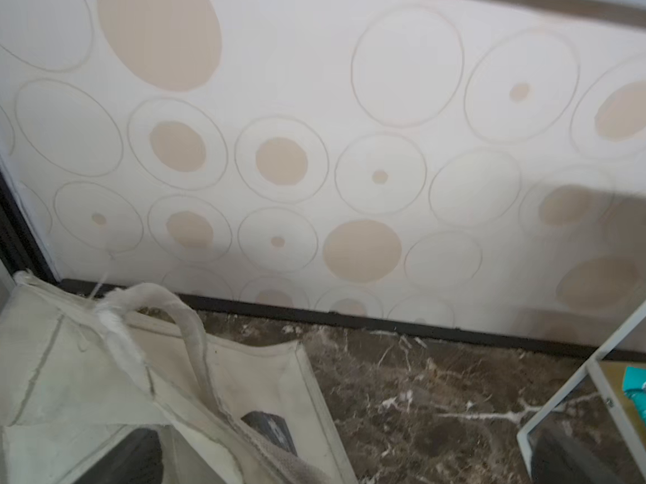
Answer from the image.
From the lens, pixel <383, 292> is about 0.537 m away.
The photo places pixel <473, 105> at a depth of 0.361 m.
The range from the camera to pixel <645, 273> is 0.482 m.
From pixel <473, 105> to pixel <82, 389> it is 0.388 m.
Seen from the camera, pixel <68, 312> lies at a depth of 0.237 m.
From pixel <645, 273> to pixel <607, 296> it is 0.054 m.
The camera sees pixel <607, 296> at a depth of 0.514 m.
